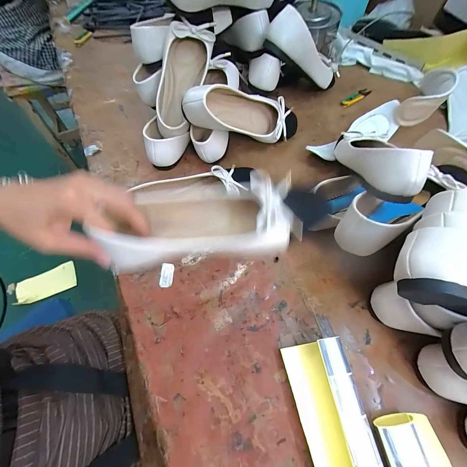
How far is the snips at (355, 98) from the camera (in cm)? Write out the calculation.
Edges: (342, 106), (370, 90)
Physical size parallel to the image plane ≈ 8.2 cm
Size in pixels = √((370 - 342)² + (106 - 90)²) = 32 px
Focal length ≈ 240 px
Depth = focal length · physical size / size in pixels = 240 · 8.2 / 32 = 61.5 cm
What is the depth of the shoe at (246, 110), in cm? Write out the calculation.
Edges: (182, 101), (296, 125)
Physical size parallel to the image plane ≈ 22.3 cm
Size in pixels = √((296 - 182)² + (125 - 101)²) = 116 px
Depth = focal length · physical size / size in pixels = 240 · 22.3 / 116 = 46.1 cm
